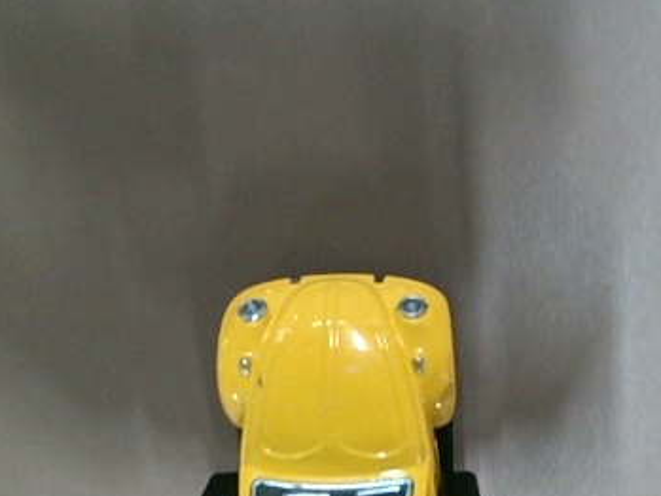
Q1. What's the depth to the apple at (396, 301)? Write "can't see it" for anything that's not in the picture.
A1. can't see it

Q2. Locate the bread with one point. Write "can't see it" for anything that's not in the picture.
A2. can't see it

Q3. Find the yellow beetle car. Give the pixel, then the depth in mm. Write "can't see it" for anything that's not in the picture.
A3. (330, 483), 123 millimetres

